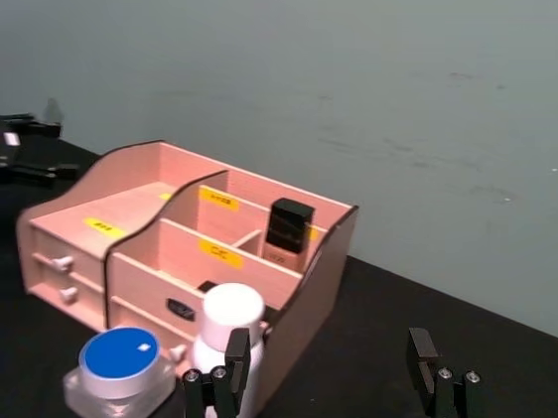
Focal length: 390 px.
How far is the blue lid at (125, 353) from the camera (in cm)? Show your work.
Physical size ≈ 5.4 cm
Edge pixels: (80, 353), (158, 353)
Size in pixels = 158 - 80 = 78 px
Depth = focal length * physical size / size in pixels = 390 * 5.4 / 78 = 27.0 cm
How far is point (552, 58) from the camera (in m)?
0.437
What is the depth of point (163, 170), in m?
0.514
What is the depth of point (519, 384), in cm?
41.9
